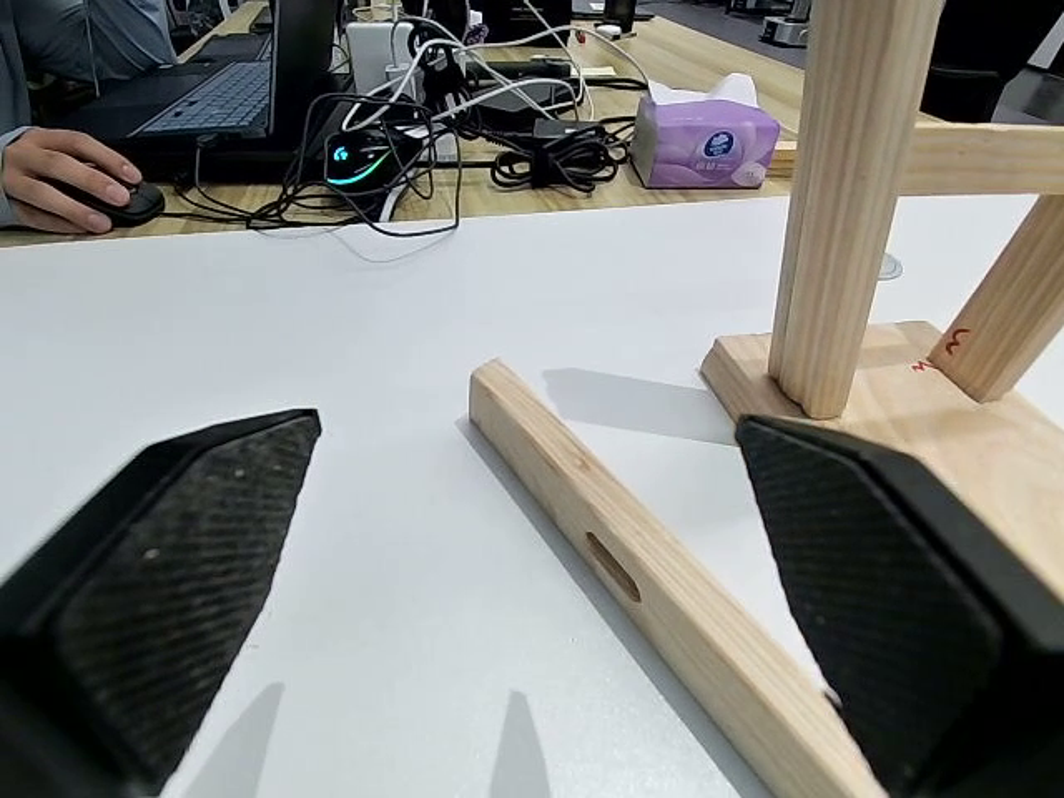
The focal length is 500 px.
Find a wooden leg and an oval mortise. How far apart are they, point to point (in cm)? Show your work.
Wooden leg: at (870, 50), depth ≈ 15.0 cm
Oval mortise: at (615, 569), depth ≈ 19.9 cm
Offset in the image plane ≈ 18.4 cm
Depth offset = 19.9 − 15.0 = 4.9 cm
Distance = √(offset in the image plane² + depth offset²) = √(18.4² + 4.9²) = 19.0 cm
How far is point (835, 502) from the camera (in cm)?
6.7
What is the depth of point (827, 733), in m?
0.141
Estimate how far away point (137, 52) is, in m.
0.663
